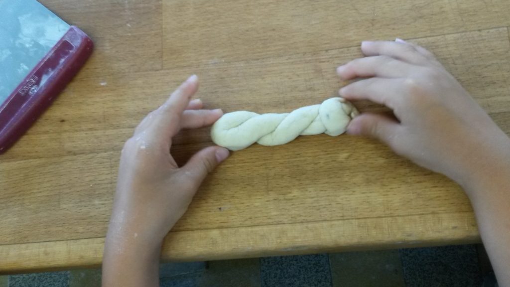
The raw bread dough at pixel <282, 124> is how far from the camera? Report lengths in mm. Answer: around 443 mm
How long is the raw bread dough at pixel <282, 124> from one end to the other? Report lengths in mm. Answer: around 125 mm
